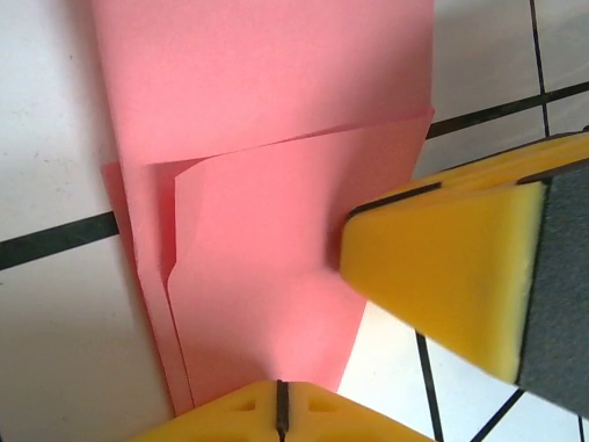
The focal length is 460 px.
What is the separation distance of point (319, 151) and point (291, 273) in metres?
0.028

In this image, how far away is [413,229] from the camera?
0.292 ft

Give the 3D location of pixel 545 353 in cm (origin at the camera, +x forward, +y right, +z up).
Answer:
(7.8, 4.2, -2.2)

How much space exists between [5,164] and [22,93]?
0.011 metres

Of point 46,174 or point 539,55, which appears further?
point 539,55

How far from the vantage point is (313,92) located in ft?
0.337

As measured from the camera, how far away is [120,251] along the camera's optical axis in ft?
0.248

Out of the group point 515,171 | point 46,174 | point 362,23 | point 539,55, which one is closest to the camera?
point 46,174

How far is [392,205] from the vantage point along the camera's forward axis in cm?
9.7

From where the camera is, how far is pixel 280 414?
0.074 meters

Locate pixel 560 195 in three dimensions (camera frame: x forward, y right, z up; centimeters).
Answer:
(7.5, 4.3, 0.4)

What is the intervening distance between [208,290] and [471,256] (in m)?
0.048

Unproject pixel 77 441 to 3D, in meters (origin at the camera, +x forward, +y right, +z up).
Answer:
(0.070, -0.035, -0.035)

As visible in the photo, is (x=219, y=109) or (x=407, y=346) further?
(x=407, y=346)

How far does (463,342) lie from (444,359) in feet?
0.194

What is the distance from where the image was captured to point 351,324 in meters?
0.110

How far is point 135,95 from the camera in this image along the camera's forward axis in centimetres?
7.7

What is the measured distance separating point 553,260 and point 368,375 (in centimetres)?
5.6

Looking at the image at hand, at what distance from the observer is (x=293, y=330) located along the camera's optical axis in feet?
0.323

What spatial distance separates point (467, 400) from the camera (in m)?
0.145

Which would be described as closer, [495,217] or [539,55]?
[495,217]

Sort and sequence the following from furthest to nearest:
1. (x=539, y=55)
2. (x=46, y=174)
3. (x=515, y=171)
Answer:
(x=539, y=55) > (x=515, y=171) > (x=46, y=174)

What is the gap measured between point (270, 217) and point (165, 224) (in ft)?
0.076
